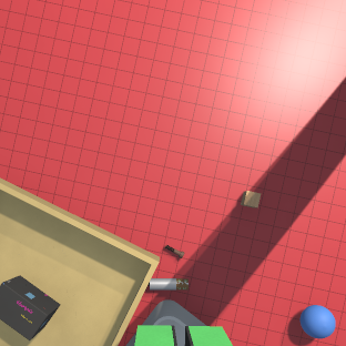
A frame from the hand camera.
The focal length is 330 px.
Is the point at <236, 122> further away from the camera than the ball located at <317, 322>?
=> Yes.
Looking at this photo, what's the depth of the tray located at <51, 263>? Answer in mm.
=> It's 417 millimetres away.
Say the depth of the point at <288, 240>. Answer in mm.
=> 430 millimetres or so.
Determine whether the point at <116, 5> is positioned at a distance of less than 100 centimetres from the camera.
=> Yes.
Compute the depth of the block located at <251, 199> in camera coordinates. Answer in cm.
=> 41.8 centimetres or so.
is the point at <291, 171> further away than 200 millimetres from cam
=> Yes.
